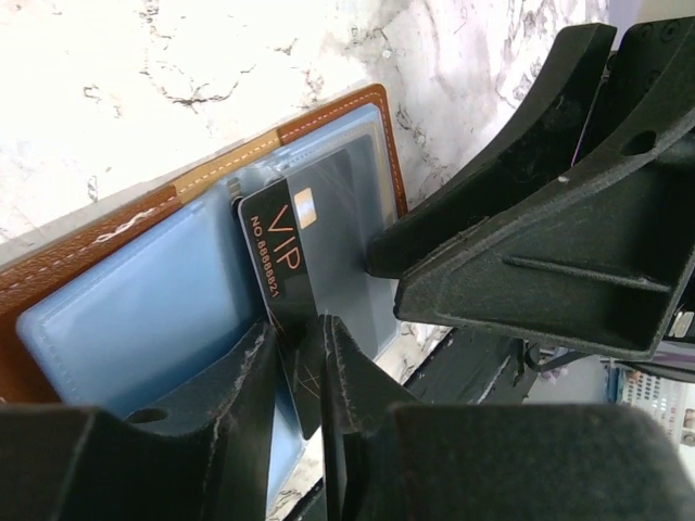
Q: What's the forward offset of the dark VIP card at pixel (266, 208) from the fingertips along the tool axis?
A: 0.015 m
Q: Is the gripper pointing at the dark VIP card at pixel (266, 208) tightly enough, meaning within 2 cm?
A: No
